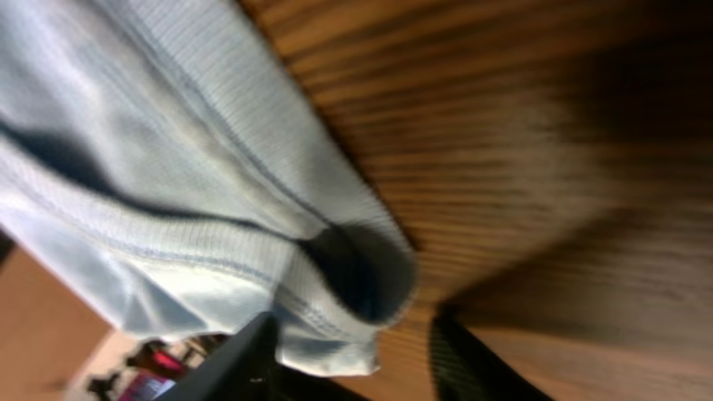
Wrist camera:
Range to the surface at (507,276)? 6.9 cm
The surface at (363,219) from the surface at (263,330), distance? 3.5 cm
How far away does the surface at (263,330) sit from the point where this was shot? 8.1 cm
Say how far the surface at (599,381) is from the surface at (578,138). 6.8 cm
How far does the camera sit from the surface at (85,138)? 6.3 cm
